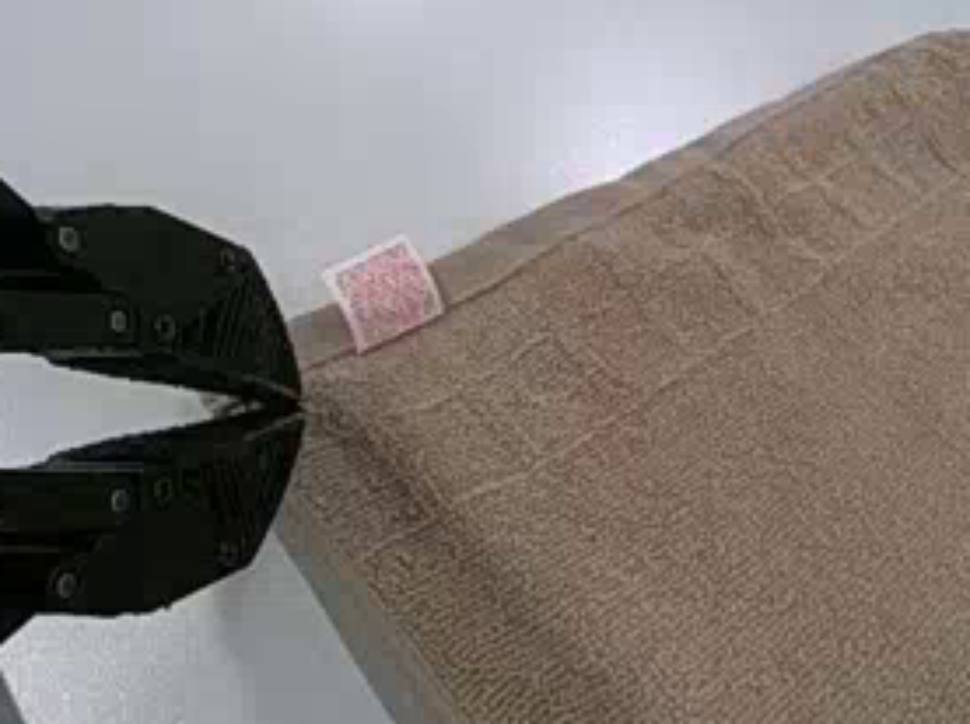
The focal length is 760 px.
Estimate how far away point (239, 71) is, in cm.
26.2
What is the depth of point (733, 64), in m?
0.302
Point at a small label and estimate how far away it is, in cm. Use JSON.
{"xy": [386, 295], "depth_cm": 22.7}
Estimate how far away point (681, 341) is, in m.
0.236
